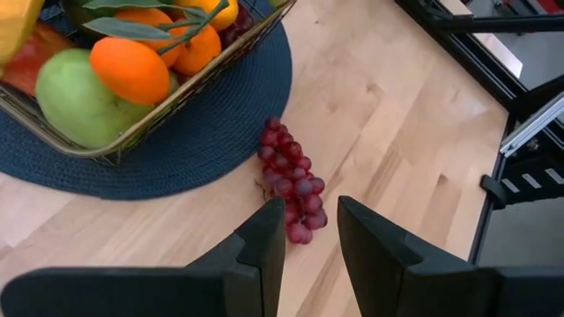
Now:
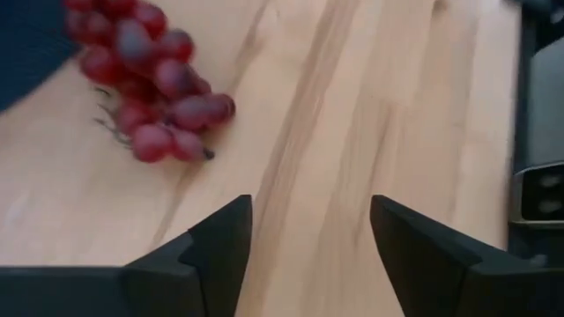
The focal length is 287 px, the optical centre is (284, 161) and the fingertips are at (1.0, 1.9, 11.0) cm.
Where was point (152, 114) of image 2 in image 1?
[296, 216]
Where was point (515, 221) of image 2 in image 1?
out of view
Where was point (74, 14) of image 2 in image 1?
[266, 148]
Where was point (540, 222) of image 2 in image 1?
out of view
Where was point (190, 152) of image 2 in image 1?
[308, 240]
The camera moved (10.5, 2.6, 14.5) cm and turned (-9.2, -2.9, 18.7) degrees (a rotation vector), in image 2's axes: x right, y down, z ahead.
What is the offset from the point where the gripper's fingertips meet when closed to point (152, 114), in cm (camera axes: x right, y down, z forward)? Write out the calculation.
Same point in image 1: (296, 216)
Lens distortion: small
Without the rotation = (296, 216) rotated by (9.2, 2.9, -18.7) degrees = (319, 161)
Disparity in x = 319 - 152 = 167 px
Pixels from centre = 319 - 284 = 35 px
Depth = (focal length * move right - pixels from centre * move ahead) / disparity = (287 * 10.5 - 35 * 14.5) / 167 = (3013.5 - 507.5) / 167 = 2506 / 167 = 15.0 cm
Right of the camera = (x - centre x) * depth / focal length = (152 - 284) * 15.0 / 287 = -6.9 cm
Down from the camera = (y - centre y) * depth / focal length = (114 - 161) * 15.0 / 287 = -2.5 cm
Offset = (right, down, depth) - fingertips = (-6.9, -2.5, 15.0) - (1.0, 1.9, 11.0) = (-7.9, -4.4, 4.0) cm
Between the fingers? no
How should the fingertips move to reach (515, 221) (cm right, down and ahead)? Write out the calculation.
Same point in image 1: out of view, so can't triangulate
Estimated depth: about 20.5 cm
Right of the camera: about 16.8 cm
Down from the camera: about 4.4 cm
Offset = (right, down, depth) - fingertips = (16.8, 4.4, 20.5) - (1.0, 1.9, 11.0) = (15.8, 2.5, 9.5) cm
Between the fingers? no
